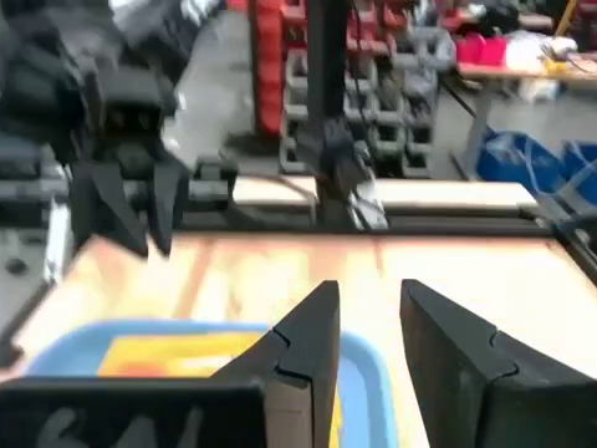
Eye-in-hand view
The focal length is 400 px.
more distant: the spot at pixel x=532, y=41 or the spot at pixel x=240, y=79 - the spot at pixel x=240, y=79
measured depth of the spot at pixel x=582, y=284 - 0.524m
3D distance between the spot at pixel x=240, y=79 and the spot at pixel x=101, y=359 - 2.415m
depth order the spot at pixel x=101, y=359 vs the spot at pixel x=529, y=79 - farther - the spot at pixel x=529, y=79
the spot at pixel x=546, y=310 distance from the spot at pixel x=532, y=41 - 1.993m
